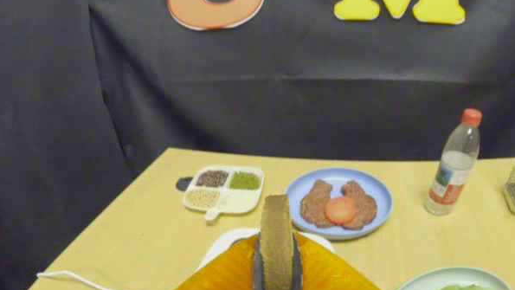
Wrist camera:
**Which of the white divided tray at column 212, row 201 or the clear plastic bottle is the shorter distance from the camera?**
clear plastic bottle

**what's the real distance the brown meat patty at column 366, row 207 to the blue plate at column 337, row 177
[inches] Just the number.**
4.8

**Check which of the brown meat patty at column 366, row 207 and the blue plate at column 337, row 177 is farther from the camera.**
blue plate

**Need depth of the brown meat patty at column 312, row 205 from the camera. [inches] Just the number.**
19.7

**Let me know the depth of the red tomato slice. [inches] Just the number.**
18.5

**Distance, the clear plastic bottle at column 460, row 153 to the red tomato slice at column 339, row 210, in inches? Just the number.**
9.6

